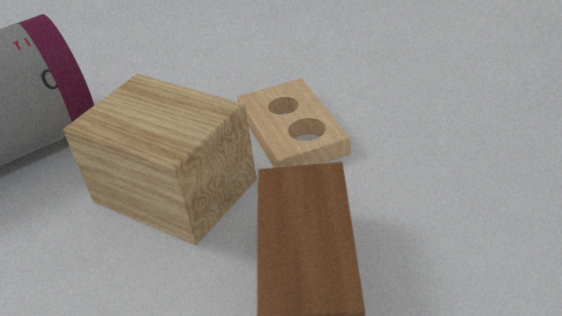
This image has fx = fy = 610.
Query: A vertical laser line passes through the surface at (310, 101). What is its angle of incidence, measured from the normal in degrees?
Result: about 0°
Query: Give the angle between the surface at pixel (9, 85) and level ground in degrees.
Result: about 54°
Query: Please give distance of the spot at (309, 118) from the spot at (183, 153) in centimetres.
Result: about 9.8 centimetres
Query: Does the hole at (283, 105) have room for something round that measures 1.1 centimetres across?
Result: yep
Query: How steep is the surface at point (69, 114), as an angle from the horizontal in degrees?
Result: about 78°
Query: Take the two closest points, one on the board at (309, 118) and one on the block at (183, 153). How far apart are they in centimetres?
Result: about 1.2 centimetres
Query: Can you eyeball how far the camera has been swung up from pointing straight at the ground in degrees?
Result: about 51°
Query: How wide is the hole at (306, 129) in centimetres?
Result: about 2.1 centimetres
